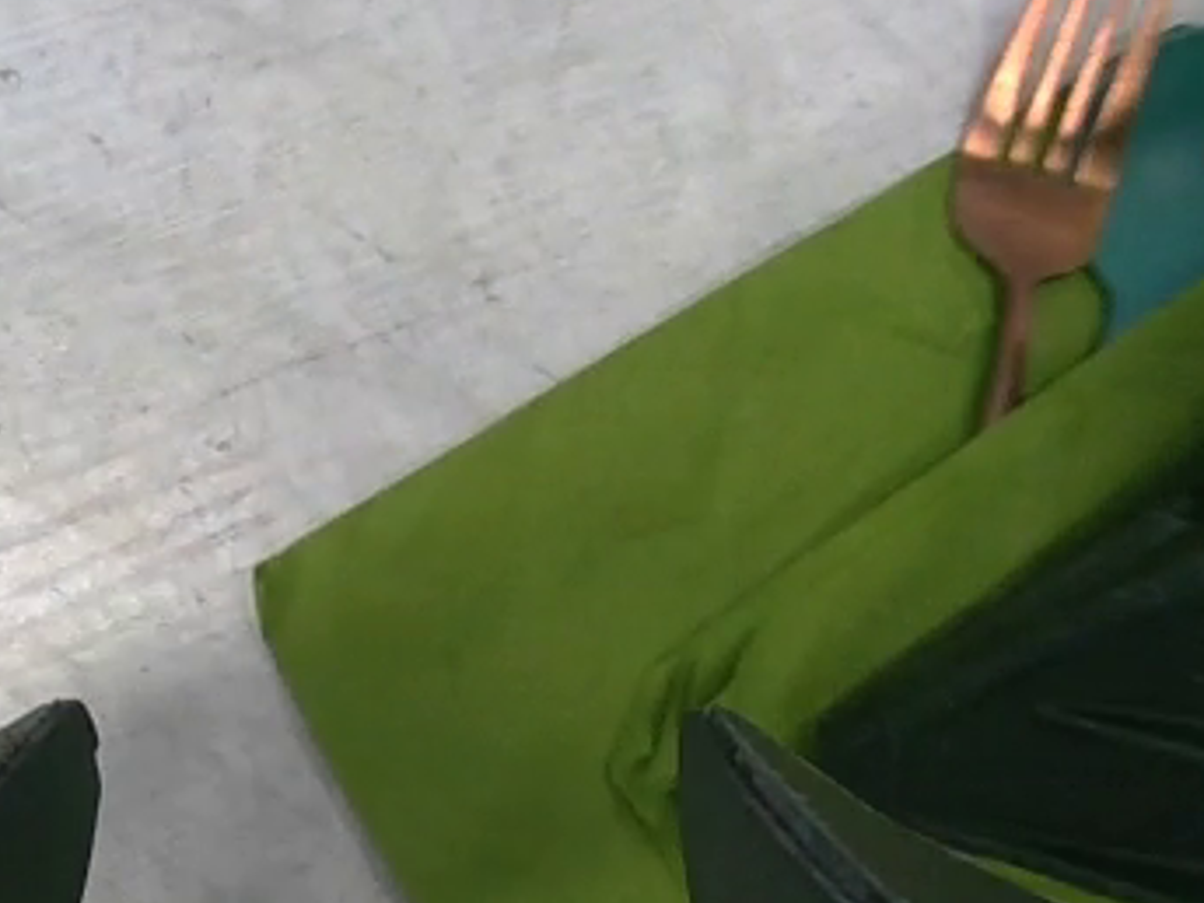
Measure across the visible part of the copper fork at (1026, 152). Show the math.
Actual size ~ 2.7 cm
Edge pixels: (963, 132), (1117, 181)
Size in the image = sqrt((1117 - 963)**2 + (181 - 132)**2) = 162 px
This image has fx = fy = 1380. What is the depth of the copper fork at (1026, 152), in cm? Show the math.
Depth = focal length * actual size / size in the image = 1380 * 2.7 / 162 = 23.0 cm
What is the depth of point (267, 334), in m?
0.215
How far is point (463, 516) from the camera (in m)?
0.218
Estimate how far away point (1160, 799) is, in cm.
18.3
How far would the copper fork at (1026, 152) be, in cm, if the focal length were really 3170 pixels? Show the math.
Depth = focal length * actual size / size in the image = 3170 * 2.7 / 162 = 52.8 cm
